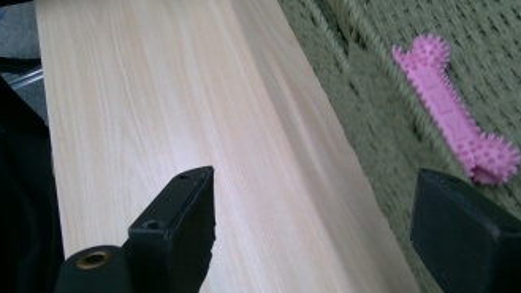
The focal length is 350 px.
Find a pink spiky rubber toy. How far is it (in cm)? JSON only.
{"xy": [488, 156], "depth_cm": 20.7}
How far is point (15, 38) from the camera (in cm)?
139.9
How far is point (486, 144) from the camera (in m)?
0.209
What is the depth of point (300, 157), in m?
0.264
